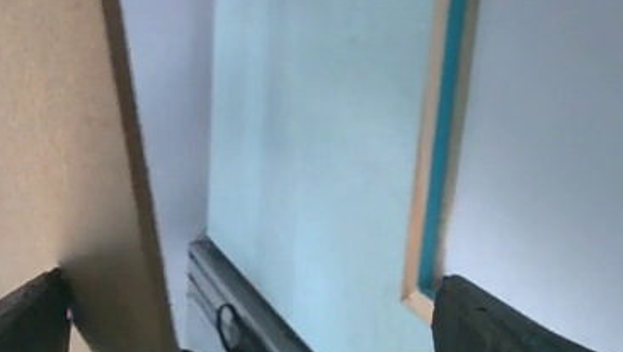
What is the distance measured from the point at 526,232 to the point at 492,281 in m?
0.038

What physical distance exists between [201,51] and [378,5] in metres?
0.474

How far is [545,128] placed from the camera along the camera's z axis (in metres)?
0.339

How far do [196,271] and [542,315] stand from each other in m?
0.618

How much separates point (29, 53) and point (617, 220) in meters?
0.256

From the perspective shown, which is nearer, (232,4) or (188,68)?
(232,4)

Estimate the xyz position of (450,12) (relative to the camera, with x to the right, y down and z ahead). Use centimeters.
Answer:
(7.1, -8.5, 39.0)

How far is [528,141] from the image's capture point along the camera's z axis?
1.144 feet

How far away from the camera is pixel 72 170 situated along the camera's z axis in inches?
4.29

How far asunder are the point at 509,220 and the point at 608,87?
0.278 feet

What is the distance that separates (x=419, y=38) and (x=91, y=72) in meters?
0.362

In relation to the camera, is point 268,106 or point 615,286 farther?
point 268,106

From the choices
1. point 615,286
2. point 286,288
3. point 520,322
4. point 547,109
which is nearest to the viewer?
point 520,322

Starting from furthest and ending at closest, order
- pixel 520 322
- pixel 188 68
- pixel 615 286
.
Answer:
pixel 188 68 → pixel 615 286 → pixel 520 322

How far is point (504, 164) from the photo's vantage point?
0.365 m

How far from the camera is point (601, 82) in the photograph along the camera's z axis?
307 mm

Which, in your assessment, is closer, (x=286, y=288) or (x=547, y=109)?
(x=547, y=109)

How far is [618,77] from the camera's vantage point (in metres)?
0.299

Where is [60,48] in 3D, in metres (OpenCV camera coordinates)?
(-0.033, -0.017, 0.095)

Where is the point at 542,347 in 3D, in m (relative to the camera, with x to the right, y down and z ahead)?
(0.031, 0.024, 0.102)

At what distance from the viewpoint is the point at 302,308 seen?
0.609 m

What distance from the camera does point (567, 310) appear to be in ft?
1.076

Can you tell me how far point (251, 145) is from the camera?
713 millimetres
